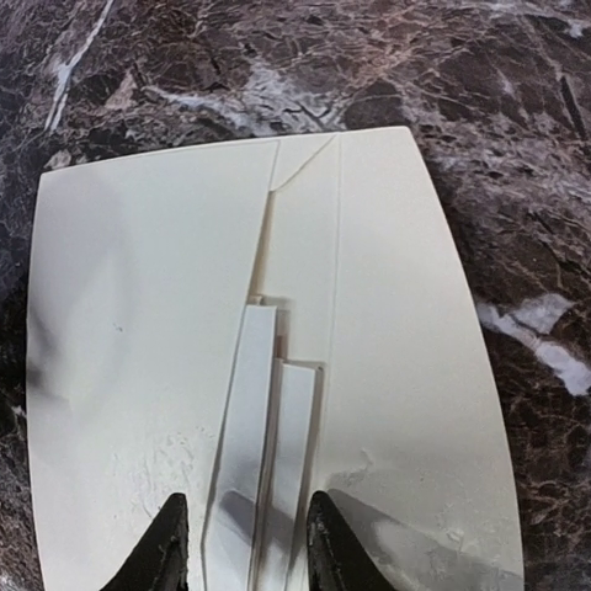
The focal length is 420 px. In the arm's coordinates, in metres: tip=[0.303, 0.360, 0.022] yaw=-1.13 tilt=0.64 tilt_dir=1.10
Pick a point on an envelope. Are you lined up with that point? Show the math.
Envelope: pixel (154, 245)
Where the gripper would land, going straight down: (256, 502)
Error right in the picture ≈ -0.032 m
Error up in the picture ≈ 0.067 m
Picture right, in the arm's axes = (cos(yaw), sin(yaw)) = (cos(-1.13), sin(-1.13)) = (0.427, -0.904)
Picture up, in the arm's axes = (-sin(yaw), cos(yaw)) = (0.904, 0.427)
Move = error right · picture right + error up · picture up = -0.032 · (0.427, -0.904) + 0.067 · (0.904, 0.427) = (0.047, 0.058) m
Target = tip + move = (0.303, 0.360) + (0.047, 0.058) = (0.350, 0.418) m
Distance to move = √(0.047² + 0.058²) = 0.075 m
Lined up (within 0.02 m)? 0.075 ≥ 0.02, so no
